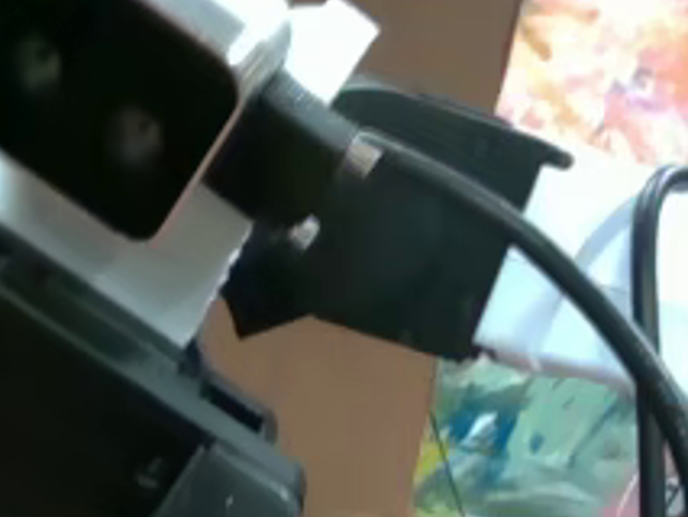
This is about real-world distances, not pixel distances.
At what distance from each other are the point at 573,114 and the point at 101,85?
2280 mm

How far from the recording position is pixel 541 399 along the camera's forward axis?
255.7 cm

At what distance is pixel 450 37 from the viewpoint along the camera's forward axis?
2.660 feet

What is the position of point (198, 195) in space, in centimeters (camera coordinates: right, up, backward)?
(-2.5, 1.0, -17.8)

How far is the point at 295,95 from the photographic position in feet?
0.542

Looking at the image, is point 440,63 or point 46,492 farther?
point 440,63

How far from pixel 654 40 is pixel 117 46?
2322mm

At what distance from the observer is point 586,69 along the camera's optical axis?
2341 mm

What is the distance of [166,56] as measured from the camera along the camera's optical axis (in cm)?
15.4

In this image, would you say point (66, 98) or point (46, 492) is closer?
point (66, 98)

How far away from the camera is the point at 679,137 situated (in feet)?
7.800

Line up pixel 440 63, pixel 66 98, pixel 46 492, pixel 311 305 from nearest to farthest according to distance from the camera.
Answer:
1. pixel 66 98
2. pixel 46 492
3. pixel 311 305
4. pixel 440 63

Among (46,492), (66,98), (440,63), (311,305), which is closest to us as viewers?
(66,98)

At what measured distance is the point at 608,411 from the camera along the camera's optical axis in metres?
2.567

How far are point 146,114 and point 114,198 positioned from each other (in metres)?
0.017

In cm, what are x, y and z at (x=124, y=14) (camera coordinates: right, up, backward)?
(-3.2, 3.5, -15.3)

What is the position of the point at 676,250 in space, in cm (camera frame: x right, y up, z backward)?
(8.4, 0.2, -27.0)

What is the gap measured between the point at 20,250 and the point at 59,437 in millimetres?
34

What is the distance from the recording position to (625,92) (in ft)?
7.729

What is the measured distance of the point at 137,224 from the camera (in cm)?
17.1

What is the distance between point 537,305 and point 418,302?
3.0cm

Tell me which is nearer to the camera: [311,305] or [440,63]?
[311,305]

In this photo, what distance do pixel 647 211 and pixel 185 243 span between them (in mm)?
131
